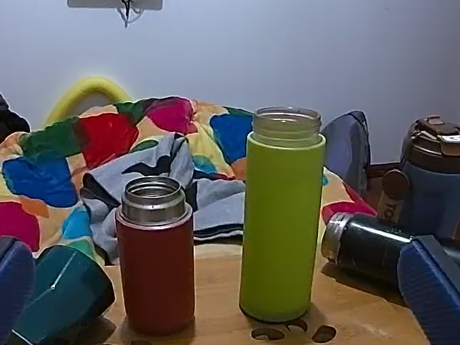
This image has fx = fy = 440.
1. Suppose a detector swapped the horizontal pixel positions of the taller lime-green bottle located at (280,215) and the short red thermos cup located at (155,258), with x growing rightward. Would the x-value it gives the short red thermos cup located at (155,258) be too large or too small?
too large
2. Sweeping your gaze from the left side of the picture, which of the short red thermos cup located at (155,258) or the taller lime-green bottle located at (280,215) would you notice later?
the taller lime-green bottle
